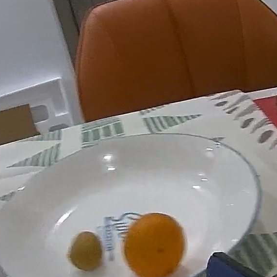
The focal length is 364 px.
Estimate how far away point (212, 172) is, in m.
0.29
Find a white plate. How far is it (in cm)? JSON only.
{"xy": [175, 176], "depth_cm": 31.7}
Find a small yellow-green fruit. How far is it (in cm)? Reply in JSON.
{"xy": [85, 250], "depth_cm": 24.9}
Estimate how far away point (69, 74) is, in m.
1.68
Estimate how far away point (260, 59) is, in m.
0.66
